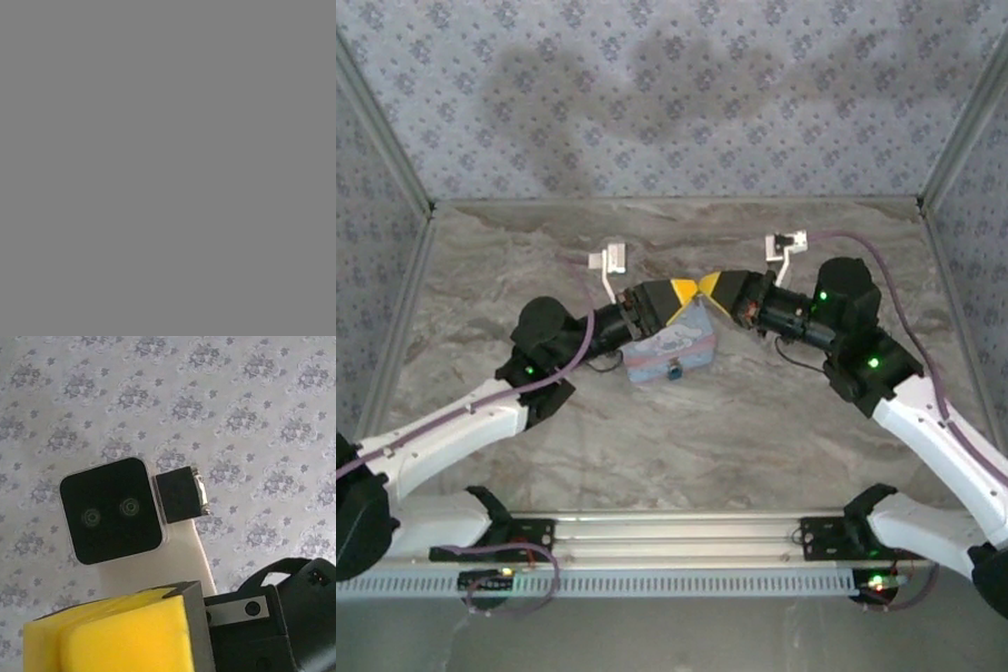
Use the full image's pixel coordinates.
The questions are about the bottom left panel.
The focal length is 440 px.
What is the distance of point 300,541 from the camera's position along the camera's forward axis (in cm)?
70.7

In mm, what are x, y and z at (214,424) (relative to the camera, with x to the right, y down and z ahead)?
(72, -124, 711)

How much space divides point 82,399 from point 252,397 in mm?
268

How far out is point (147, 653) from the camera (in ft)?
0.345

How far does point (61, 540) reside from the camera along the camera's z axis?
0.682 m

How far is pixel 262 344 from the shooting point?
0.725 m

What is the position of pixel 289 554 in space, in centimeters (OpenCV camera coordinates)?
(19.3, 8.1, 70.5)

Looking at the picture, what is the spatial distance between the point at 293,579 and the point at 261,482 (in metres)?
0.474

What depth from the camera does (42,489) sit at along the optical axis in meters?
0.685

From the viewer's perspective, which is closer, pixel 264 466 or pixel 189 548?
pixel 189 548

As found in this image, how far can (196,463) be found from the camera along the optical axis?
704mm

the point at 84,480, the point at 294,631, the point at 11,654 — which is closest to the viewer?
the point at 84,480

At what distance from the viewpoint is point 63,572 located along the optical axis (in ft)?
2.224

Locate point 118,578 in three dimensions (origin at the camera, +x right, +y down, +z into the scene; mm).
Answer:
(-22, 34, 195)

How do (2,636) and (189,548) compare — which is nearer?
(189,548)

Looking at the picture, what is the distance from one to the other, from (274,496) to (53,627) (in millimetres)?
633

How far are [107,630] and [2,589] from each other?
62.8 cm

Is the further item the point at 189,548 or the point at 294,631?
the point at 294,631

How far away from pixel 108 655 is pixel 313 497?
0.661 metres

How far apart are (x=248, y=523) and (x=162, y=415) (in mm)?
218

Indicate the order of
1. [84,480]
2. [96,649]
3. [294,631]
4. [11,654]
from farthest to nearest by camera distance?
[11,654]
[294,631]
[84,480]
[96,649]

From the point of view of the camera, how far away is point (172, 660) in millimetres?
108

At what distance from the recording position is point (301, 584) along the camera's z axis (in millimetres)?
240
